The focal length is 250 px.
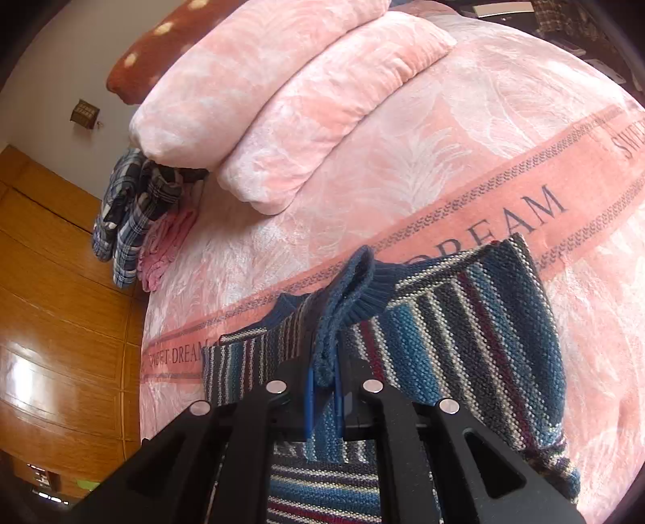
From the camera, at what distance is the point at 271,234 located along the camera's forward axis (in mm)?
433

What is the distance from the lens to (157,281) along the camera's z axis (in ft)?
2.726

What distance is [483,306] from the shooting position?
0.177 meters

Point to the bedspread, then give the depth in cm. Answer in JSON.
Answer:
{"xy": [403, 161], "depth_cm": 31.5}

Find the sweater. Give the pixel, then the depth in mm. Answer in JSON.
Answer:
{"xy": [463, 322], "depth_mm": 186}

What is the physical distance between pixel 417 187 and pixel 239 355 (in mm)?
335

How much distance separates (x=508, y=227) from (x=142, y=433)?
1.130 m

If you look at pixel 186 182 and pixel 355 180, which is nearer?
pixel 355 180

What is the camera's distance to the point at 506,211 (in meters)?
0.204

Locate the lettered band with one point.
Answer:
[524, 217]

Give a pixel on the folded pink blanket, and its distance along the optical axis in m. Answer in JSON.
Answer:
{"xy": [282, 100], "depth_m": 0.329}

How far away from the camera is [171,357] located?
53.2cm

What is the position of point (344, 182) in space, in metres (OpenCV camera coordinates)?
(0.036, -0.147, 0.374)

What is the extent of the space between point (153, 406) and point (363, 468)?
2.221 ft

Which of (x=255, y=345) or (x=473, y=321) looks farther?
(x=255, y=345)

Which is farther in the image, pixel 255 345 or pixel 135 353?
pixel 135 353

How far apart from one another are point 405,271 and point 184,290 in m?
0.590

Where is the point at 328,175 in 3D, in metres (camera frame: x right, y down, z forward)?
(0.011, -0.172, 0.405)

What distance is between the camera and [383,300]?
0.823 ft

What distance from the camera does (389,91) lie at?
36.2 centimetres

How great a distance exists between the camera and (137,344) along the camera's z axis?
1.480 m
